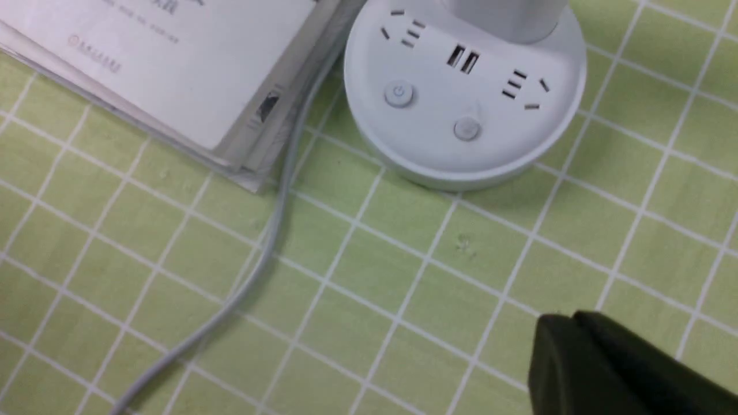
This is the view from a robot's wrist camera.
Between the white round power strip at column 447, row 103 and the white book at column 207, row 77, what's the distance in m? About 0.133 m
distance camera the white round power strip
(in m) About 0.287 m
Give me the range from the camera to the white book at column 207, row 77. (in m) About 0.292 m
